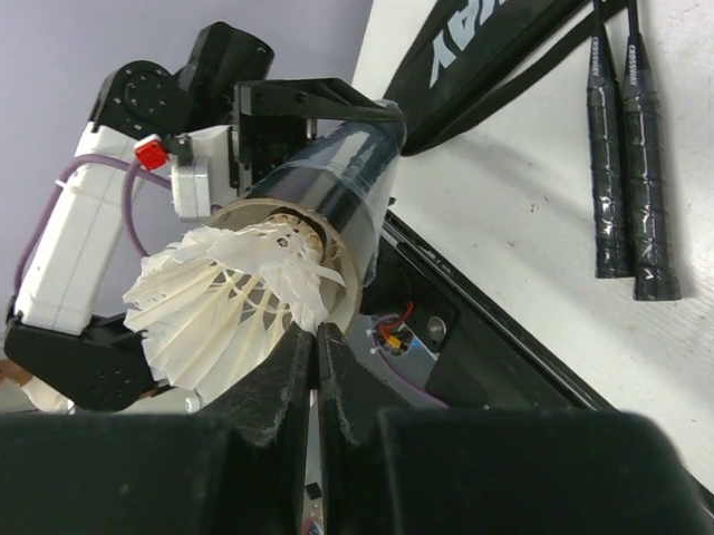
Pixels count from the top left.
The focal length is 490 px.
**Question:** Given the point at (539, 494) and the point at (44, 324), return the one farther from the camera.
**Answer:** point at (44, 324)

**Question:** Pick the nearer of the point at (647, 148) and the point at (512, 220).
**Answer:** point at (647, 148)

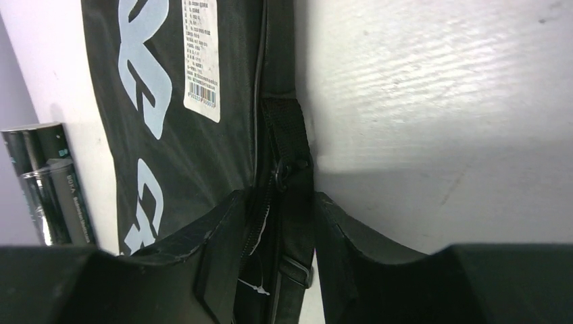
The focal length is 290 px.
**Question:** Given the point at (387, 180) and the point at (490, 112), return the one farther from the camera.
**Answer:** point at (387, 180)

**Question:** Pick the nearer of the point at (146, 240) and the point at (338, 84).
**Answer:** point at (338, 84)

